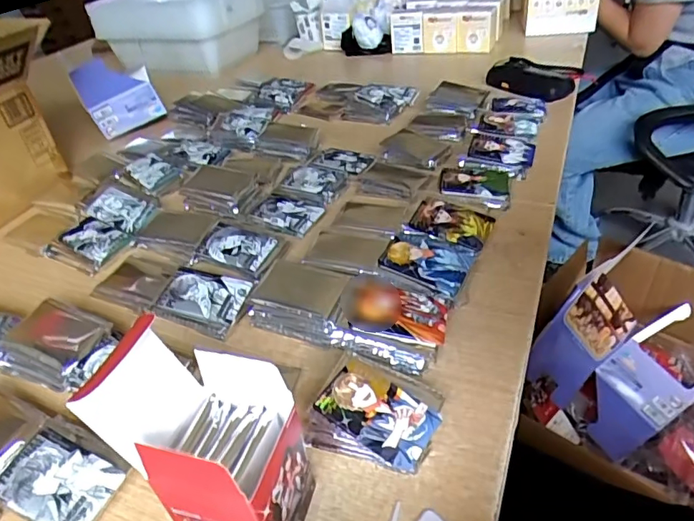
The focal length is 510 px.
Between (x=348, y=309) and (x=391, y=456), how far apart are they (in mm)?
138

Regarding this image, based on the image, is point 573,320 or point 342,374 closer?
point 342,374

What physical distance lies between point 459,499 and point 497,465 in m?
0.039

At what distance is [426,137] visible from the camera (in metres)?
0.799

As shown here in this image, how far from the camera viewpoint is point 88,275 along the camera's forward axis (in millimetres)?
601

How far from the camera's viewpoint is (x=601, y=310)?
0.742 m

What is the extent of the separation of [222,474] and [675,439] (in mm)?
739

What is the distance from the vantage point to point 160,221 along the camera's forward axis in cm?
64.6

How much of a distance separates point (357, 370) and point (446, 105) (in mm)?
631

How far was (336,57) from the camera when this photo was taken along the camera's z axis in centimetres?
131.1

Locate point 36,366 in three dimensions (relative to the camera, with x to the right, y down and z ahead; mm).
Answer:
(-281, 96, 461)

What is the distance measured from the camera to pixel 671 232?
1.622 m

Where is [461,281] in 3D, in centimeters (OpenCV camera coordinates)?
(11.0, 2.0, 48.8)

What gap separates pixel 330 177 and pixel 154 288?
0.892 ft

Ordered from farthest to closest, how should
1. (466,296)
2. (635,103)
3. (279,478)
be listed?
(635,103) → (466,296) → (279,478)

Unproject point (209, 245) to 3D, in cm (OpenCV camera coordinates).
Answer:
(-15.5, -1.7, 57.6)

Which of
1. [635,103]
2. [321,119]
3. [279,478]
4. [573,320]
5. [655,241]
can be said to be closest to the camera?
[279,478]

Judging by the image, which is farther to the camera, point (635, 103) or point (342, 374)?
point (635, 103)

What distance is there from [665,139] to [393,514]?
1.379 meters

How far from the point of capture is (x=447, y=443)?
385 mm

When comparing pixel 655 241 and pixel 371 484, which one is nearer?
pixel 371 484

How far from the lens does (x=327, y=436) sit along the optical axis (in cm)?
38.3

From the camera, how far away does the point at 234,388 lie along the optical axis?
322 millimetres
